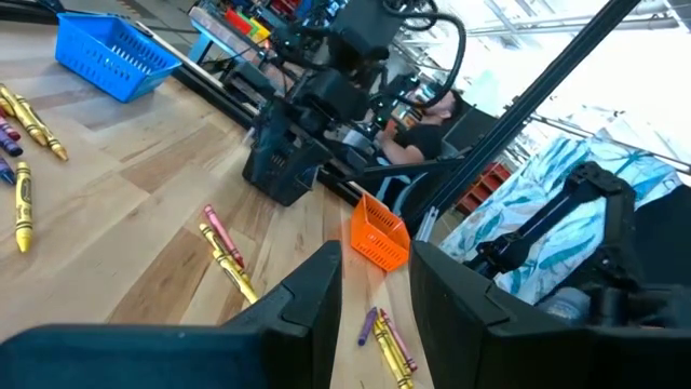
Hey, which is nearer the camera, the spot at (90, 142) or the spot at (559, 108)?
the spot at (90, 142)
Hey, which is nearer the camera, the spot at (117, 67) or the spot at (574, 117)?
the spot at (117, 67)
Hey, which is nearer the camera, the spot at (302, 212) or the spot at (49, 202)?
the spot at (49, 202)
is the spot at (68, 168) further away than 15 cm from cam
yes
